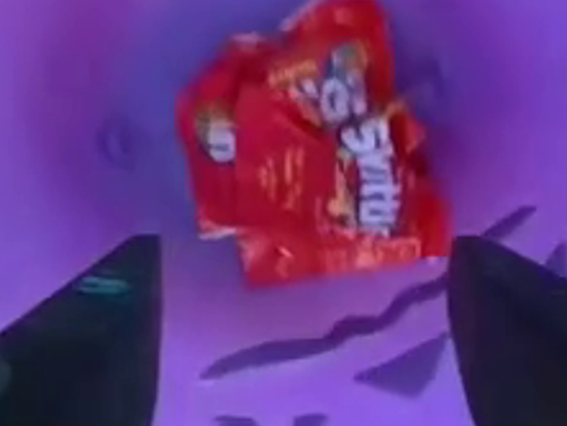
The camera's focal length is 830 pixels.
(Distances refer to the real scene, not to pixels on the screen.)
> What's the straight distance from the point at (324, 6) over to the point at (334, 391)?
12.4 centimetres.
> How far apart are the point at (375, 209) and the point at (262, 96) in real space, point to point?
5.1 centimetres.
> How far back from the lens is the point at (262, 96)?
25.0 centimetres.
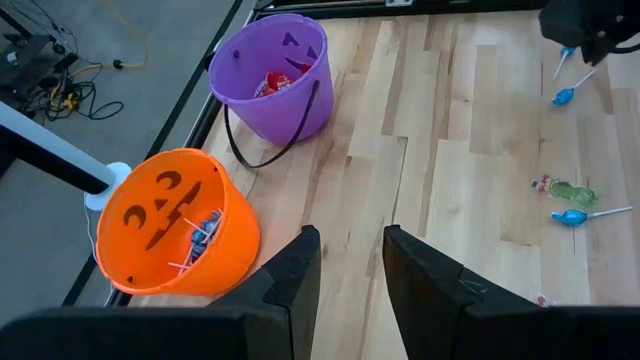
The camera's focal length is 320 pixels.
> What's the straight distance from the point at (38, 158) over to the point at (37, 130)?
11.9 centimetres.
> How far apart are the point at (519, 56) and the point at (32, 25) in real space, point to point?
381.2 centimetres.
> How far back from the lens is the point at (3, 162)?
208.6 centimetres.
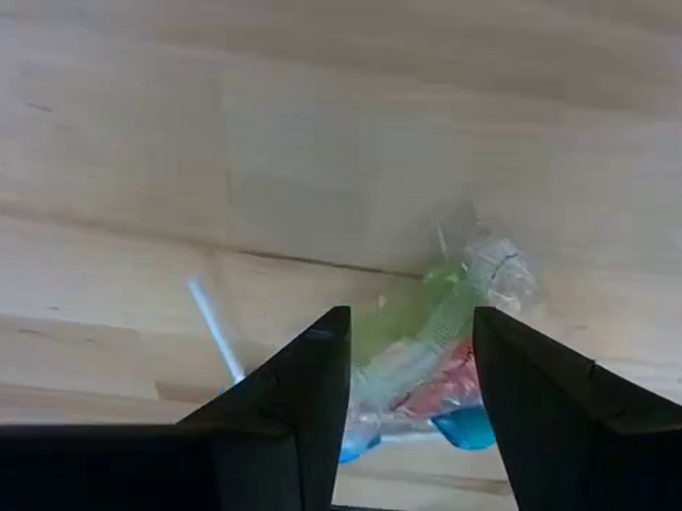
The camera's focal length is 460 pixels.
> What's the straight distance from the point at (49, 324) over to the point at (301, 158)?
11.2 centimetres.
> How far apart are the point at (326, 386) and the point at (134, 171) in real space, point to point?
6.8 centimetres.
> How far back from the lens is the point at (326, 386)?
7.2 centimetres.
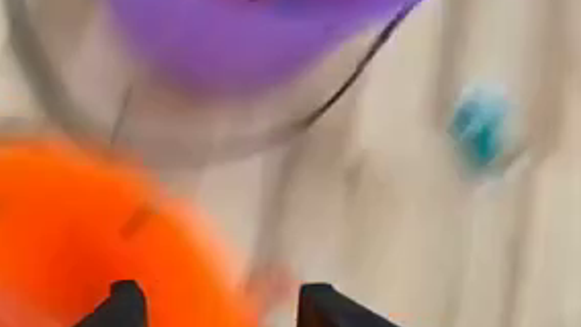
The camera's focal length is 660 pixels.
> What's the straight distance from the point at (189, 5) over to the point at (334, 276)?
19.9 centimetres.
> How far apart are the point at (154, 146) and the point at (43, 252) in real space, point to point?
9.7 centimetres.
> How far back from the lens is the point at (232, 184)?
39.2 centimetres.
